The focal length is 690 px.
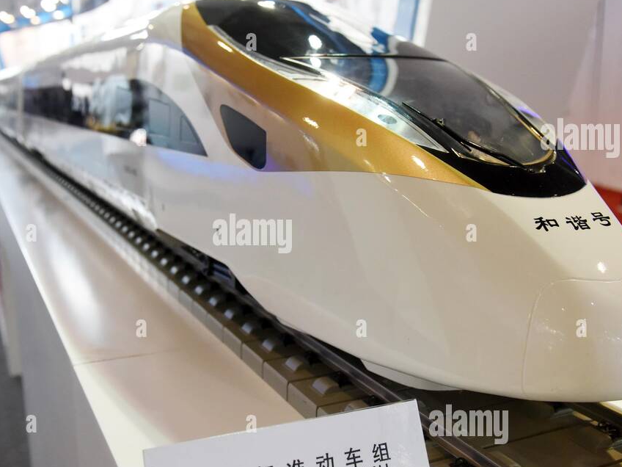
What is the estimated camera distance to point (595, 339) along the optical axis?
5.18 feet

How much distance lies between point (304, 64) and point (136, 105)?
1391 millimetres

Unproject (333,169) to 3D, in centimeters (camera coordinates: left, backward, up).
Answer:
(-6, -193, 18)

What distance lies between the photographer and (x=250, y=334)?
2.42 metres

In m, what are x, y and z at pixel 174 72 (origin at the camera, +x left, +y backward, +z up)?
(0.58, -2.92, 0.68)

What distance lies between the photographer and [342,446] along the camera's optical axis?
4.32ft

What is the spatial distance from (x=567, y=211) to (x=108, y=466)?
129cm

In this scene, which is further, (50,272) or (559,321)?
(50,272)

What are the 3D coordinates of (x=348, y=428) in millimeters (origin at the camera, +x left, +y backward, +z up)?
(-72, -1320, -375)

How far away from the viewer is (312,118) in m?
2.05

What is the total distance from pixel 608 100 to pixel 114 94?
331 inches

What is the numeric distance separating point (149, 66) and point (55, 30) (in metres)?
19.9

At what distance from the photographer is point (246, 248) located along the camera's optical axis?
2266mm

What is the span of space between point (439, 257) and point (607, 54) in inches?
383

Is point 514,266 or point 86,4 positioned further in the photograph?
point 86,4

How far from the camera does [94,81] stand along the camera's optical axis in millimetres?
4482

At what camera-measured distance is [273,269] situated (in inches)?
83.6

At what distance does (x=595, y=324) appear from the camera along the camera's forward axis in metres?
1.58

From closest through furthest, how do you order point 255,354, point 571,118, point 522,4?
point 255,354
point 522,4
point 571,118

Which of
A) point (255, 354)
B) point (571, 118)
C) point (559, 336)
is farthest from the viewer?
point (571, 118)

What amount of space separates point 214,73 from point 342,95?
2.17 feet

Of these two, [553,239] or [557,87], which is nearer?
[553,239]

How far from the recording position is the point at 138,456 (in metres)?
1.61
